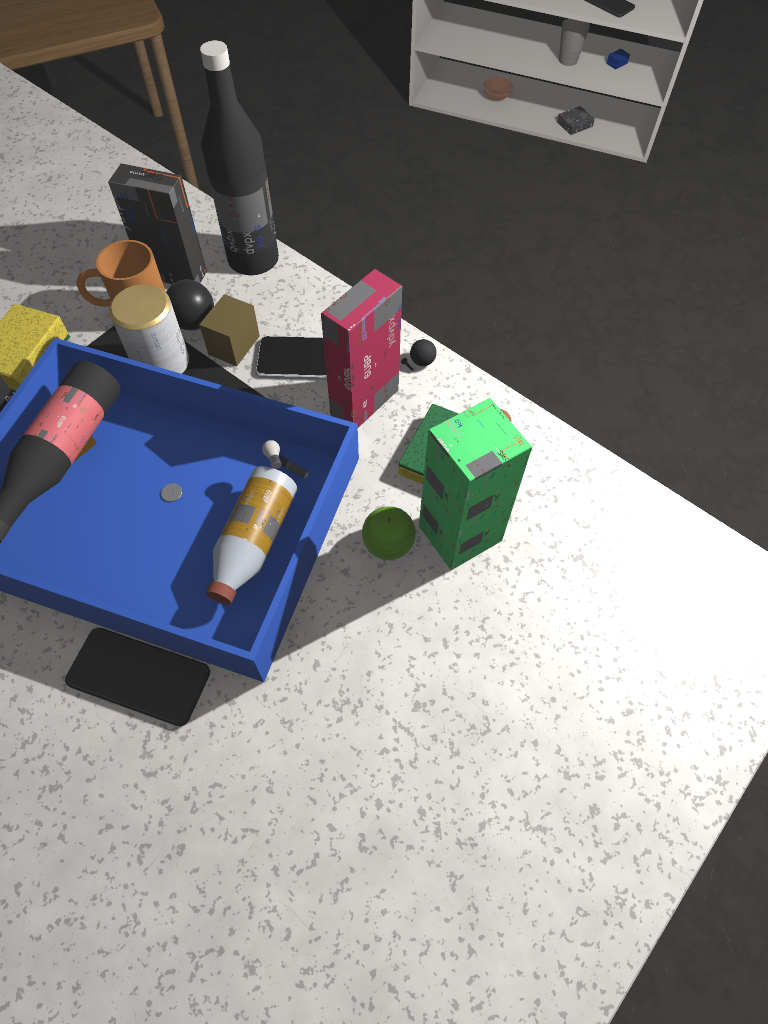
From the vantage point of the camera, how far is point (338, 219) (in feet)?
6.893

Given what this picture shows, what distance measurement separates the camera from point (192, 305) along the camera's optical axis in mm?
983

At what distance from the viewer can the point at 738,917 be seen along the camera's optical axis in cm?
127.2

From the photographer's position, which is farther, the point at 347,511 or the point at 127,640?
the point at 347,511

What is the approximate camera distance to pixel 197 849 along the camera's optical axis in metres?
0.718

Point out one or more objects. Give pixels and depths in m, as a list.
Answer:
- coin [171, 492]: 0.902 m
- box [471, 481]: 0.689 m

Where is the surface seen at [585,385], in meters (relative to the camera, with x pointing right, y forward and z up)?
(0.492, 1.822, 0.309)

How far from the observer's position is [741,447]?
173.7cm

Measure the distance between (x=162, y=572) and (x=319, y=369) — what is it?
0.338 meters

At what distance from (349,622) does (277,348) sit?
0.402 metres

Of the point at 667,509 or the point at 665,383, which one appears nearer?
the point at 667,509

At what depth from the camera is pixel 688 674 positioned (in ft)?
2.638

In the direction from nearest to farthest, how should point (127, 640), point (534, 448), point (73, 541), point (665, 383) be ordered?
point (127, 640), point (73, 541), point (534, 448), point (665, 383)

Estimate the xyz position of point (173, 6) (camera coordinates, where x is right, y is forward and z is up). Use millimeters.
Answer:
(-740, 2621, 1777)

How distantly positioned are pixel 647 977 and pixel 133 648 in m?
1.030

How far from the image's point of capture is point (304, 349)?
1.009 m

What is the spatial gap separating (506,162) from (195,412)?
1678 millimetres

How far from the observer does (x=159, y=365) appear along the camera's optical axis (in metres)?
0.955
